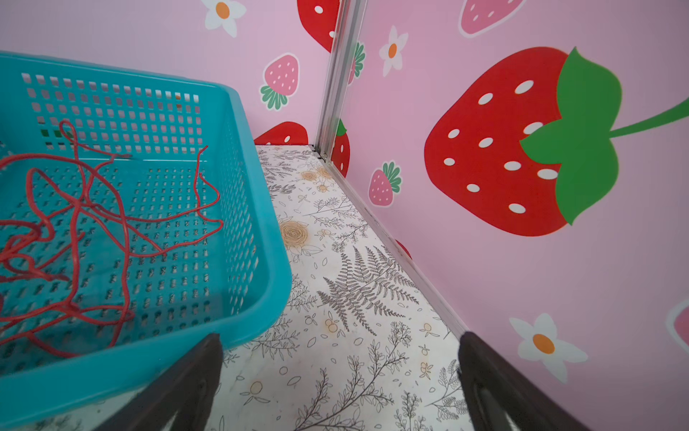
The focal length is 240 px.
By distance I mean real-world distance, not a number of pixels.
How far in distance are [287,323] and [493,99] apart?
11.82 inches

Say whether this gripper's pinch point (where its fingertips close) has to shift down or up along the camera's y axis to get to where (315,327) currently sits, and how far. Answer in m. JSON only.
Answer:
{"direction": "down", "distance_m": 0.054}

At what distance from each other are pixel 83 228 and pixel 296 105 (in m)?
0.370

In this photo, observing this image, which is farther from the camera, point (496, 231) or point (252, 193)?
point (496, 231)

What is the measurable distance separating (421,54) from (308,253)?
289 millimetres

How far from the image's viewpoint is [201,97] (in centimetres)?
33.4

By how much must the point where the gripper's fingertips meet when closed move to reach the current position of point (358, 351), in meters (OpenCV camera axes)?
(0.018, 0.073, 0.129)

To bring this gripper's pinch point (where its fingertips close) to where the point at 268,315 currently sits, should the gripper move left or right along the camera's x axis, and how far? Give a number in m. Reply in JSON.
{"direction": "left", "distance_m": 0.035}

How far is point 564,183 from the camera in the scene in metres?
0.217

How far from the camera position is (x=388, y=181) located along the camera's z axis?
0.414 m

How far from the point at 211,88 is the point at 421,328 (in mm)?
389

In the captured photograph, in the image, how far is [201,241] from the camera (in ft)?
0.862

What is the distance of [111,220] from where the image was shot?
25.2 cm

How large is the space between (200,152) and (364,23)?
339mm

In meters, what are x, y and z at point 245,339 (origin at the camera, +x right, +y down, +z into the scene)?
(-0.044, 0.056, 0.110)

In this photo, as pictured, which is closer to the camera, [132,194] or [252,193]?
[252,193]

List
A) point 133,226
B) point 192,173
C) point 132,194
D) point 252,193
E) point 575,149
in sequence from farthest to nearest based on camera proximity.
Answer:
point 192,173 > point 132,194 > point 133,226 > point 575,149 > point 252,193

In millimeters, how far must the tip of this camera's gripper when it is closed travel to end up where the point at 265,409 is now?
130

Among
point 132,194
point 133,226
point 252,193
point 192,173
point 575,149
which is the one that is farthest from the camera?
point 192,173

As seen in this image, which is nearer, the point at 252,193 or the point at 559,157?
the point at 252,193

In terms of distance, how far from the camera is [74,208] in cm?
24.9

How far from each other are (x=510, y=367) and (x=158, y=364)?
12.7 cm

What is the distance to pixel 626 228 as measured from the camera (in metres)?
0.189

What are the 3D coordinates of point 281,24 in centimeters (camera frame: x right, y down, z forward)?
(-9.8, -28.7, 39.9)

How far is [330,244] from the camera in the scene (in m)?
0.314

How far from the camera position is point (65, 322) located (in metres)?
0.180

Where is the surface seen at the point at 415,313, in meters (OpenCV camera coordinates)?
(0.084, 0.108, 0.270)
